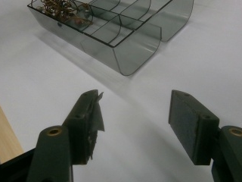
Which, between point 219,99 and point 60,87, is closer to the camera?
point 219,99

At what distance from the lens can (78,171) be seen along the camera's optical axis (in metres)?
0.127

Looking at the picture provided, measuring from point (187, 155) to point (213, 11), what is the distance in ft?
0.601

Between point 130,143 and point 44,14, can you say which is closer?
point 130,143

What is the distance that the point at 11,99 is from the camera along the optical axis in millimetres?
187

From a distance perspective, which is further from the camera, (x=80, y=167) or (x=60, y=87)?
(x=60, y=87)

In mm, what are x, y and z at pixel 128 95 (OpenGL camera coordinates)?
(7, -4, -158)

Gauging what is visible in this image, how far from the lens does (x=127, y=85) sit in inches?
6.48

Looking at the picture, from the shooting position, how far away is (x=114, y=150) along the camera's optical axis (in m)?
0.130

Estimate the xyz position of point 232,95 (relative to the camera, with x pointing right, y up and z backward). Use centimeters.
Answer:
(9.3, -0.4, -13.7)

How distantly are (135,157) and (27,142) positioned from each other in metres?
0.100

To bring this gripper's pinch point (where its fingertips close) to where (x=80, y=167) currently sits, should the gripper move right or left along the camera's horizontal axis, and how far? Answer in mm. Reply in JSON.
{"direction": "left", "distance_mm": 39}

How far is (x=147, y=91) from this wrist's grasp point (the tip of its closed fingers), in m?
0.047

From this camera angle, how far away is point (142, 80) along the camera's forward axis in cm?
16.4

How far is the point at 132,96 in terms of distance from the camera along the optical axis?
156 mm

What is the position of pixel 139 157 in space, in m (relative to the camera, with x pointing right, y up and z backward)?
(0.014, -0.050, -0.123)

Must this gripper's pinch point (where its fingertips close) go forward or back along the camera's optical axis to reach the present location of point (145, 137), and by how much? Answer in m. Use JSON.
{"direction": "forward", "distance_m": 0.019}

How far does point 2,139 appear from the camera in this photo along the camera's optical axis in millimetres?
162

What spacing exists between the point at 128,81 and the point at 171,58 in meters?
0.053

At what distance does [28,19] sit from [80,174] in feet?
1.002

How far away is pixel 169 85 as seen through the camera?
0.507ft

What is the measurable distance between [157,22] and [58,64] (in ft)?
0.424

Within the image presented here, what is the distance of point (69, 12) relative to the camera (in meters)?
0.231

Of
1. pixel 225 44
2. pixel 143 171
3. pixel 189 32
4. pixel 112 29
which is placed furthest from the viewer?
pixel 112 29

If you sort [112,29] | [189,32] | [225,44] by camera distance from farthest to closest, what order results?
[112,29] → [189,32] → [225,44]

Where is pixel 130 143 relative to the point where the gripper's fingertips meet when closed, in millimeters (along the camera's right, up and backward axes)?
(0, -35, -18)

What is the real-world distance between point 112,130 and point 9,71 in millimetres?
177
